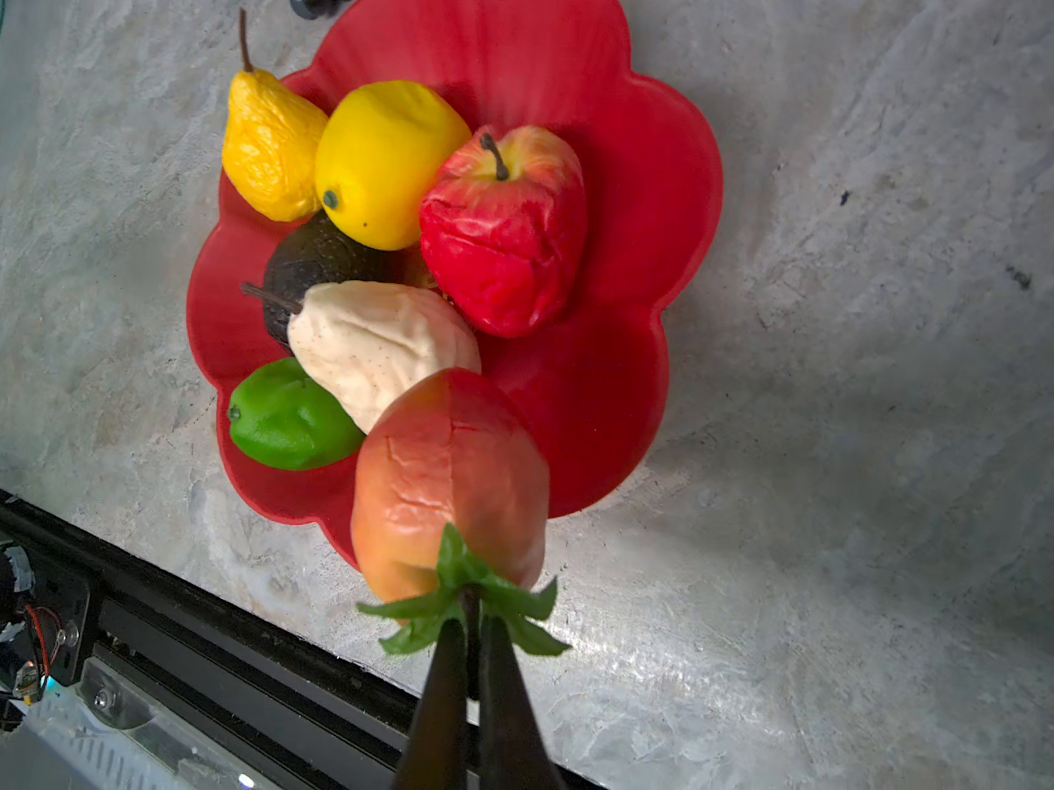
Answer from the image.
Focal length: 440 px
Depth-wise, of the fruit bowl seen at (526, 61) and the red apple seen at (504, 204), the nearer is the red apple.
